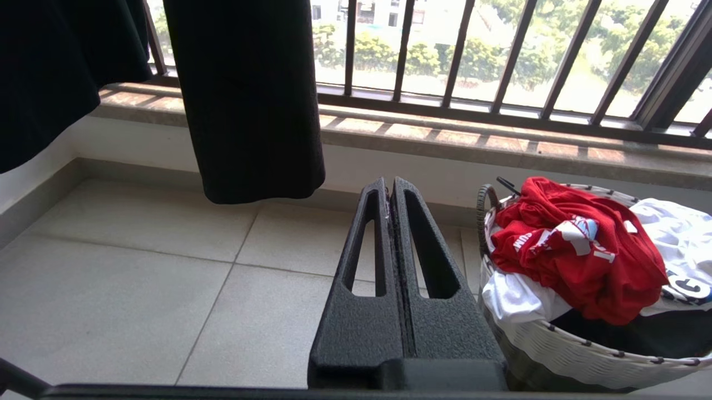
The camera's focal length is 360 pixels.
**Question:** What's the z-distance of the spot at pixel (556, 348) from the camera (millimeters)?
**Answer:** 504 mm, roughly.

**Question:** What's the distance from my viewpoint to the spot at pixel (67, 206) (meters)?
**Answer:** It's about 1.009 m away.

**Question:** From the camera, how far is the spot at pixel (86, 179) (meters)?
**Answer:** About 1.089 m.

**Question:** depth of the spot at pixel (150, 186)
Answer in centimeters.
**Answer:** The camera is 108.5 cm from the spot at pixel (150, 186).

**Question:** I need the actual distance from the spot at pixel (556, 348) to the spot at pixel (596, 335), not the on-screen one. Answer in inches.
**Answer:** approx 2.5 in

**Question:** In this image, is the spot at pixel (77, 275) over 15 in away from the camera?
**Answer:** yep

